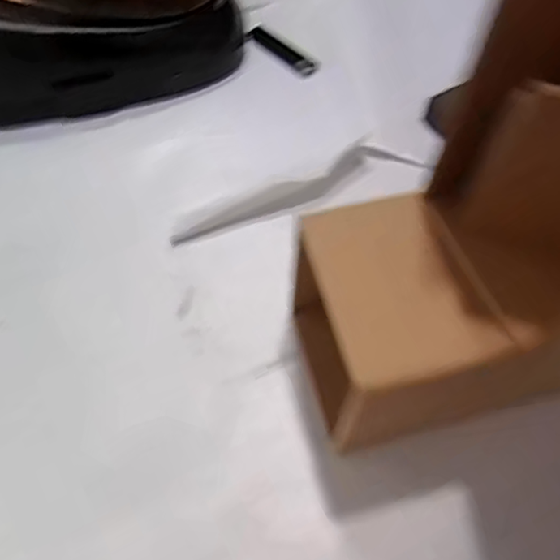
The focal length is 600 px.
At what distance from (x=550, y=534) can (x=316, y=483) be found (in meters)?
0.148

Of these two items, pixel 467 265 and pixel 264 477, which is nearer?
pixel 467 265

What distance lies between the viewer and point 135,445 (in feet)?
1.290

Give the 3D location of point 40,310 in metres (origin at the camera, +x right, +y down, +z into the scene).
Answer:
(-0.176, 0.022, 0.440)

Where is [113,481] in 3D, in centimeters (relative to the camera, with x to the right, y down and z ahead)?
(-10.6, 12.9, 38.1)

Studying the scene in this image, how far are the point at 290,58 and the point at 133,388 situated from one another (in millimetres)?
342

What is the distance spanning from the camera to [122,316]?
44.2cm

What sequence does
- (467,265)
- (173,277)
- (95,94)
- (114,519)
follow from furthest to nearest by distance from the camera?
(95,94)
(173,277)
(114,519)
(467,265)

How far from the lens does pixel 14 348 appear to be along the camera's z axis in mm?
425

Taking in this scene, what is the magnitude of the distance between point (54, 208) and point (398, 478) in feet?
1.068

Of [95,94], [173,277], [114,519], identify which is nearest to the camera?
[114,519]

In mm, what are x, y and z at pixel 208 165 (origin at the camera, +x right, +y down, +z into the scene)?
(-59, -94, 494)

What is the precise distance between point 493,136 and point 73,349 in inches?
12.29

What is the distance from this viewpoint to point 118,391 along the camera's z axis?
0.411 meters

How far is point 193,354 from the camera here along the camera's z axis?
419 mm

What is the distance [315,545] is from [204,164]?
0.300 m

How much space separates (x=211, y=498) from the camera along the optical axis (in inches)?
14.89

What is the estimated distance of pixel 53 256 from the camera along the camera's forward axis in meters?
0.457

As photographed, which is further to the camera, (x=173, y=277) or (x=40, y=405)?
(x=173, y=277)

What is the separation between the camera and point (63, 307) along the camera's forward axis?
0.443 m

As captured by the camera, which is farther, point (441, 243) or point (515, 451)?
point (515, 451)

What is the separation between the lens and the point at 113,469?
1.263 ft

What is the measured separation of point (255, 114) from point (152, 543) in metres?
0.356
